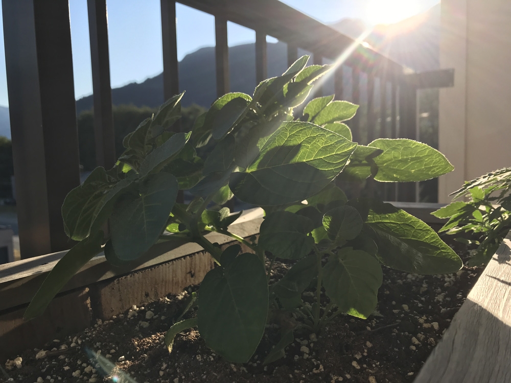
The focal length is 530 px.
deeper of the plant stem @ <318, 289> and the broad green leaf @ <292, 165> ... the plant stem
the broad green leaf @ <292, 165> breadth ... 4.6 centimeters
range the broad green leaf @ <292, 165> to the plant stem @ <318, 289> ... 11.3 centimeters
